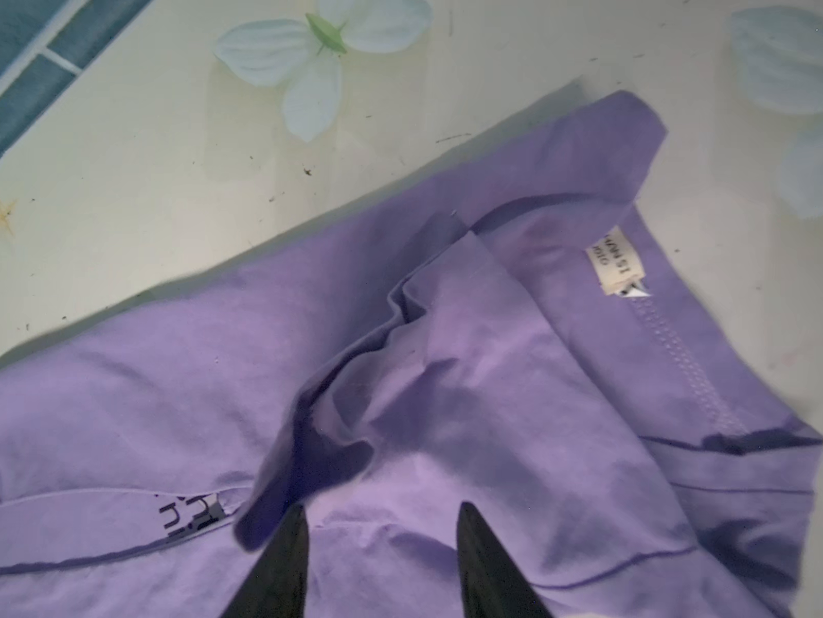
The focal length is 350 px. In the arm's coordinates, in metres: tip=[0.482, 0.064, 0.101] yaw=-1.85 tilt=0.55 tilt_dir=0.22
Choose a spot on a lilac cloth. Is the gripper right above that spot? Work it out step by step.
Lilac cloth: pixel (542, 413)
Going straight down, the gripper lands at: (420, 432)
Error right in the image ≈ 0.055 m
Error up in the image ≈ 0.013 m
Image right, in the arm's axes = (cos(yaw), sin(yaw)) = (cos(-1.85), sin(-1.85)) = (-0.276, -0.961)
Image up, in the arm's axes = (-sin(yaw), cos(yaw)) = (0.961, -0.276)
Move = error right * image right + error up * image up = 0.055 * (-0.276, -0.961) + 0.013 * (0.961, -0.276) = (-0.003, -0.056) m
Target = tip + move = (0.482, 0.064) + (-0.003, -0.056) = (0.479, 0.008) m
Distance to move = sqrt((-0.003)^2 + (-0.056)^2) = 0.056 m
Lined up (within 0.02 m)? 0.056 >= 0.02, so no
